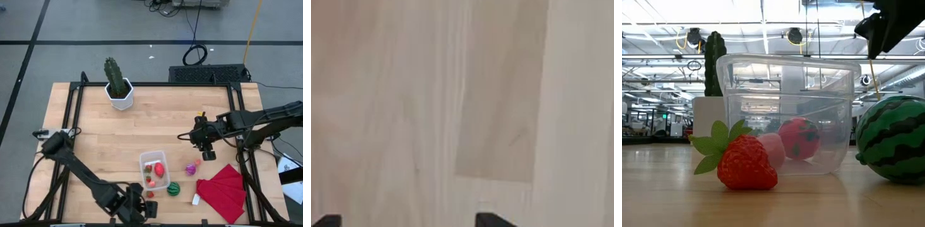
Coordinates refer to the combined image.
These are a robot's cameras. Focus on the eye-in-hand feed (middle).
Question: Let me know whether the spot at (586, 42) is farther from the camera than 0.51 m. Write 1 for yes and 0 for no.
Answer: 0

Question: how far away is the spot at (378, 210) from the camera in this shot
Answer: Roughly 0.266 m.

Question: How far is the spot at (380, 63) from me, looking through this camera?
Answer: Around 0.281 m.

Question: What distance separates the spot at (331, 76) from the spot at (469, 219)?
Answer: My estimate is 0.120 m.

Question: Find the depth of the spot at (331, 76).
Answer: Its depth is about 0.272 m.

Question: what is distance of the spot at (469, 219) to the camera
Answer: Maybe 0.279 m.

